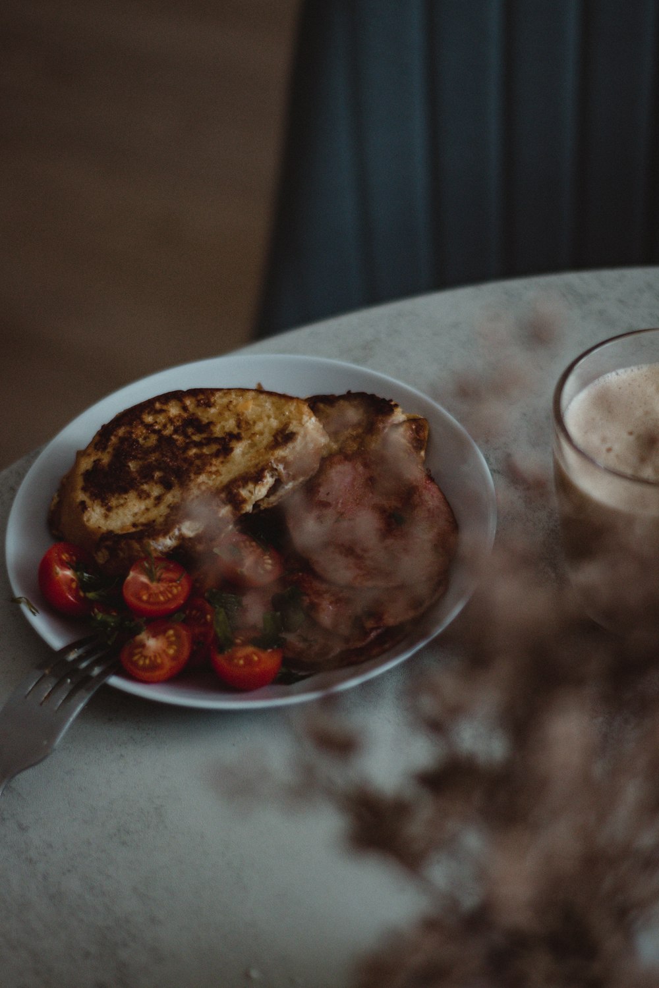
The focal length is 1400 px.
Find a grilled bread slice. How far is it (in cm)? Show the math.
Position in the image: (184, 469)
Edge pixels: (49, 523), (316, 418)
Apparent size = sqrt((316 - 49)^2 + (523 - 418)^2) = 287 px
Real size: about 13.7 cm
Depth = focal length * real size / apparent size = 1400 * 13.7 / 287 = 66.8 cm
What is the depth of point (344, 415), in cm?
69.1
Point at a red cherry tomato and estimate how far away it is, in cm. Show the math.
Position in the image: (247, 666)
Edge pixels: (213, 665), (281, 666)
Apparent size = sqrt((281 - 213)^2 + (666 - 665)^2) = 68 px
Real size: about 2.8 cm
Depth = focal length * real size / apparent size = 1400 * 2.8 / 68 = 57.6 cm
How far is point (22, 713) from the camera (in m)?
0.58
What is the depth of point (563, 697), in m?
0.34
